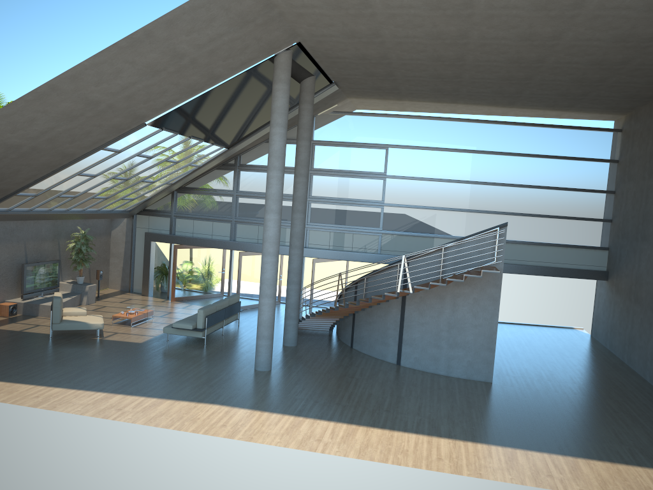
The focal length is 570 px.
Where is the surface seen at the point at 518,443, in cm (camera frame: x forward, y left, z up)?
(946, -320, -332)

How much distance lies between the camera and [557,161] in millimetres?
17814

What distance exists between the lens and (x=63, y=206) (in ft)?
52.6

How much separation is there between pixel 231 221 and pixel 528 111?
10274 mm

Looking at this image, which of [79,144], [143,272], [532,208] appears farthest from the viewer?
[143,272]

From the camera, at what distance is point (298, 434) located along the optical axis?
9199mm

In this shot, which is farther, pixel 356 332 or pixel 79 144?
pixel 356 332

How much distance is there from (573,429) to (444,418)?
7.69ft

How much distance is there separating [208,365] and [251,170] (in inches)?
321

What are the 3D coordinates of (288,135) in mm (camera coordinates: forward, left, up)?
(18507, 1242, 3579)

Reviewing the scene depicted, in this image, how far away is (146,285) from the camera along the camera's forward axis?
20.2 metres

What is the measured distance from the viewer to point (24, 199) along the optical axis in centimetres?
1403

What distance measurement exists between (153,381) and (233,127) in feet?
24.4

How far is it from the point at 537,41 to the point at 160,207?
13.9 m

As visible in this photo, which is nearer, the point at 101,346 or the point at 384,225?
the point at 101,346

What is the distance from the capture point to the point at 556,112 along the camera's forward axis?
58.3 ft

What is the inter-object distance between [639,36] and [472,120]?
7700 mm

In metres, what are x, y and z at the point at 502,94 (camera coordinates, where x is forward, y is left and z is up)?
(15.64, -4.88, 4.17)

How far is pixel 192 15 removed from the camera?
902 centimetres

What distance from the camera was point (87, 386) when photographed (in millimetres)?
10666

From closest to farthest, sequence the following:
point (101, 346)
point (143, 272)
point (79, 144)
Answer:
1. point (79, 144)
2. point (101, 346)
3. point (143, 272)

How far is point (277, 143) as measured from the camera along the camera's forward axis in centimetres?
1207
